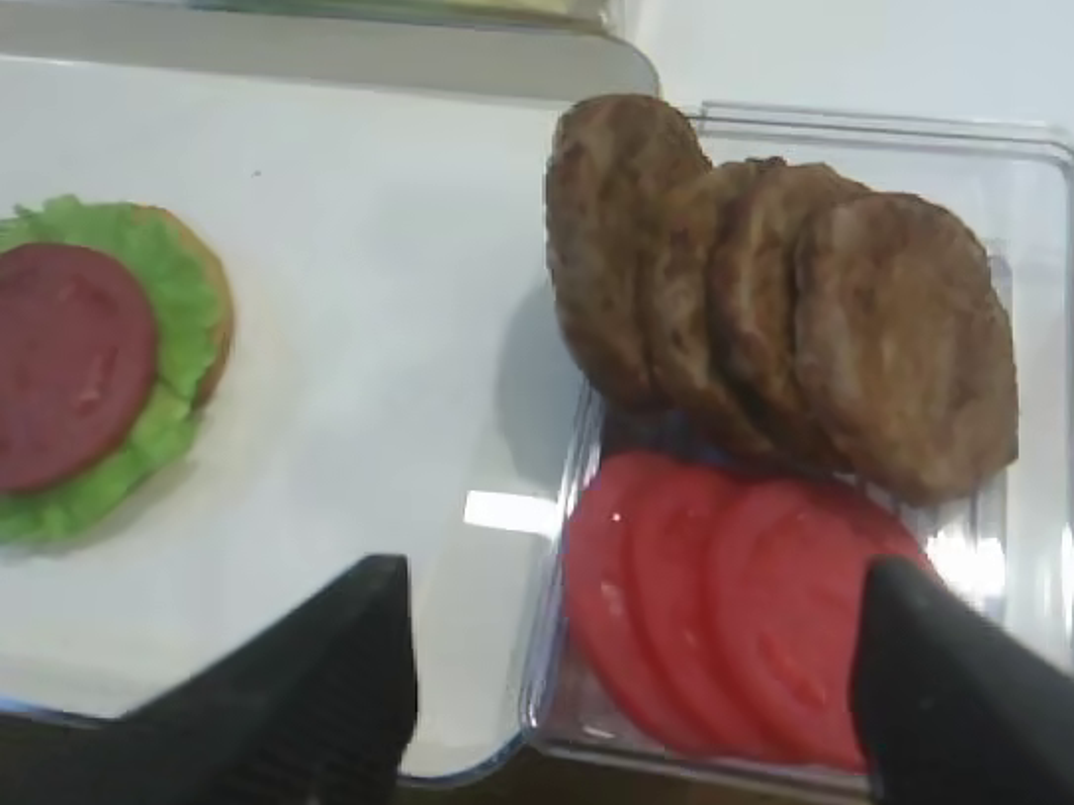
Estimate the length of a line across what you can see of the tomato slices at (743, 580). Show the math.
Physical size ≈ 7.6 cm
Edges: (713, 757), (762, 478)
Size in the image = sqrt((762 - 713)^2 + (757 - 478)^2) = 283 px
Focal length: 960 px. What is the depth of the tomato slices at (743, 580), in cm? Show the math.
Distance = focal length * physical size / size in the image = 960 * 7.6 / 283 = 25.8 cm
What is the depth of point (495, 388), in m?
0.322
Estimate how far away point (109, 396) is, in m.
0.299
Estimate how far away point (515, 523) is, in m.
0.304
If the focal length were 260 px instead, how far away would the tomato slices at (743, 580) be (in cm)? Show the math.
Distance = focal length * physical size / size in the image = 260 * 7.6 / 283 = 7.0 cm
